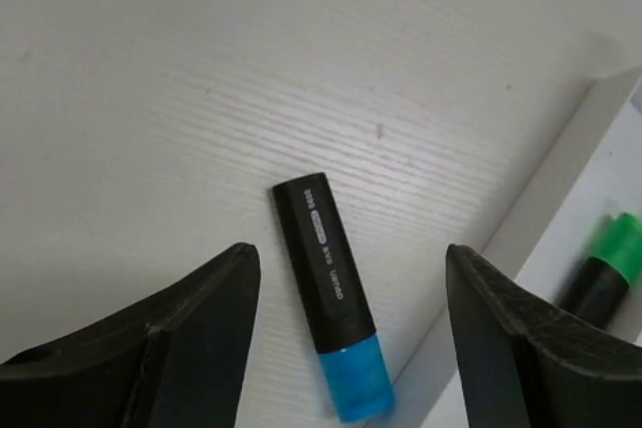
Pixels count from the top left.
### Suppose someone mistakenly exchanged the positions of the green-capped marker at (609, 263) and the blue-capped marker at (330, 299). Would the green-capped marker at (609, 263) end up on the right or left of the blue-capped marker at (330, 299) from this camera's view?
left

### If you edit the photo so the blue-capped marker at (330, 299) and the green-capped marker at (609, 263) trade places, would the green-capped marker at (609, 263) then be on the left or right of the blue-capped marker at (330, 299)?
left

